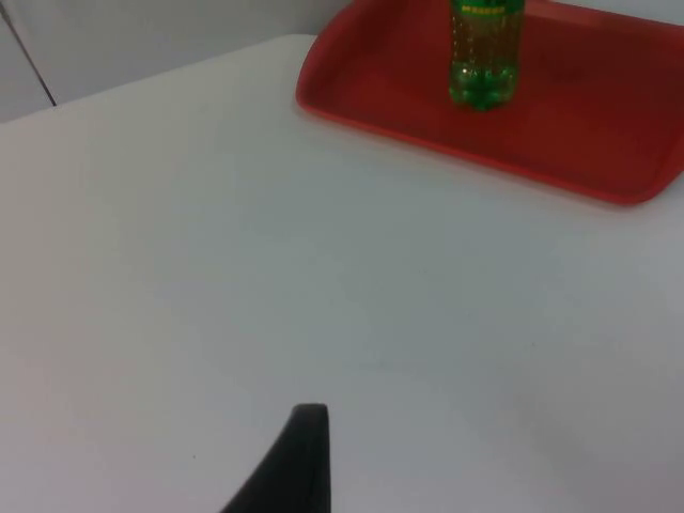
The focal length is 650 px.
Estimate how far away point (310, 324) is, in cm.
48.5
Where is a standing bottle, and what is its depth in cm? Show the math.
Location: (485, 53)
Opposite edges: (452, 54), (517, 56)
Size in pixels = √((517 - 452)² + (56 - 54)²) = 65 px
Physical size ≈ 5.7 cm
Depth = focal length · physical size / size in pixels = 650 · 5.7 / 65 = 57.0 cm
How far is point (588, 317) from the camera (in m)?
0.463
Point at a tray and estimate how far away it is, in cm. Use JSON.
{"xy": [599, 160], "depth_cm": 55.8}
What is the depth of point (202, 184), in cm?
59.9
